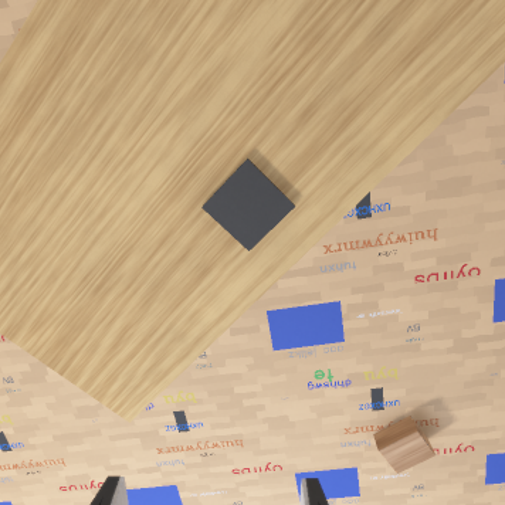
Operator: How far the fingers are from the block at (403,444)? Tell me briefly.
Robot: Around 41.1cm to the block at (403,444).
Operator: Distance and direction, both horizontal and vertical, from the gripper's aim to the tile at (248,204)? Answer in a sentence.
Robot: Shift it 0.7cm right and 0.3cm up.
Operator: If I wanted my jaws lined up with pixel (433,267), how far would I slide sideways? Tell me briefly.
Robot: Probably 18.4cm right.
